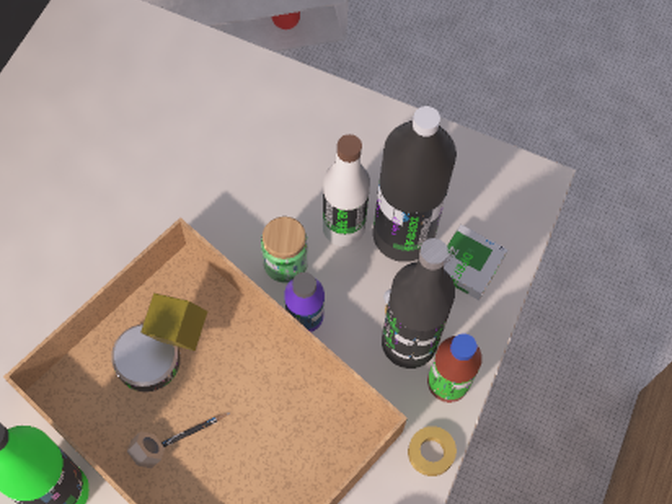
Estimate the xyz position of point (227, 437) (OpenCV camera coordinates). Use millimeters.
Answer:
(-139, 239, 1313)

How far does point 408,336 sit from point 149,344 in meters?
0.339

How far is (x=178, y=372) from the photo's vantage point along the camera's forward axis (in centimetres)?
134.7

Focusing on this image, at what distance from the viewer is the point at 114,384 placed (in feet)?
4.392

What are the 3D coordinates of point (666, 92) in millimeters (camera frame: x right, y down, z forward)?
(790, -382, 2429)

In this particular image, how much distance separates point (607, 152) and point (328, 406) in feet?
4.212

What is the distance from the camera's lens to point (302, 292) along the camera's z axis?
127.5 cm

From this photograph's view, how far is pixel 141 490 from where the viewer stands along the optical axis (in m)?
1.284

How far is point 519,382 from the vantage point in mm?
2128

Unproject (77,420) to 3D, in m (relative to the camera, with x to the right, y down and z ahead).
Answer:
(-0.332, 0.216, 1.318)

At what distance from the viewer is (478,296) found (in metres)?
1.389

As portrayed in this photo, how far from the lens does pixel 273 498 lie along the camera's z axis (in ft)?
4.210

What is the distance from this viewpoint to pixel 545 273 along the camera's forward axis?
2.230 meters

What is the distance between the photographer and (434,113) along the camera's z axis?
115.8 cm

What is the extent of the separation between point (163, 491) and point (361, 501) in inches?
9.76
